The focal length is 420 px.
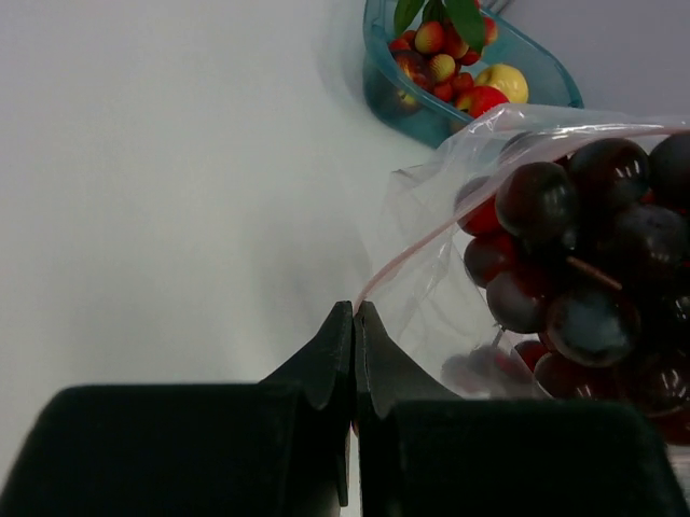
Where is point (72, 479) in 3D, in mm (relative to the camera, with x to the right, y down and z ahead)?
(-20, 16, 30)

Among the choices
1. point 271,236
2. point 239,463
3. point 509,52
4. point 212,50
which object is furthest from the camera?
point 509,52

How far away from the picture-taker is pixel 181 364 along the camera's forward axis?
32.6 cm

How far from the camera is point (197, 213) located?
1.242 ft

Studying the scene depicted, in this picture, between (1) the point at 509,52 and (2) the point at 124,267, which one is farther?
(1) the point at 509,52

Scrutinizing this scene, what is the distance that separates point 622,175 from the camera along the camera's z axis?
0.347ft

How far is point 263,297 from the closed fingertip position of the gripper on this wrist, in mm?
242

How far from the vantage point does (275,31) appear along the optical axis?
51.4cm

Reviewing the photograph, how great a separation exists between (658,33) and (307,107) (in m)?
0.514

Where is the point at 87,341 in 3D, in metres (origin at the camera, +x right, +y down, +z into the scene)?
(-0.190, 0.060, 0.302)

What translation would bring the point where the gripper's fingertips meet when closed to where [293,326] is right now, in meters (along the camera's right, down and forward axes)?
(-0.052, 0.042, 0.232)

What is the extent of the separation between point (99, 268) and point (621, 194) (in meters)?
0.343

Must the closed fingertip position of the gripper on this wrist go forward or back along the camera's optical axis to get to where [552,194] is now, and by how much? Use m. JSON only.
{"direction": "back", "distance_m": 0.041}

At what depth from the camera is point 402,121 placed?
0.530 meters

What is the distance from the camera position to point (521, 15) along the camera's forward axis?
75.2 centimetres

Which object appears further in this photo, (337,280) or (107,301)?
(337,280)

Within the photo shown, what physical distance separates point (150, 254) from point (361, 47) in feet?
1.358

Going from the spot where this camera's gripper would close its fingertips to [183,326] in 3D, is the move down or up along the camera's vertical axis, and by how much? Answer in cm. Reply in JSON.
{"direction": "down", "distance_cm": 3.5}

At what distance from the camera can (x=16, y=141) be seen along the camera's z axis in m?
0.331

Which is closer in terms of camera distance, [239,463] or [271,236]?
[239,463]

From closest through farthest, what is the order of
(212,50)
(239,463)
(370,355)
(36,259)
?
(239,463) < (370,355) < (36,259) < (212,50)

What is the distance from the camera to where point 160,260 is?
34.7 centimetres

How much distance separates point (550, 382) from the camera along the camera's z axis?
0.400ft

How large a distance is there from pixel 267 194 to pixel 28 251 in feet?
0.659

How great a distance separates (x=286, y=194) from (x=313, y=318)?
0.131 meters

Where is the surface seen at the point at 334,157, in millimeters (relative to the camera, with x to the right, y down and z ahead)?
(-18, -116, 481)

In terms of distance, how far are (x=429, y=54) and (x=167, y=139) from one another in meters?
0.353
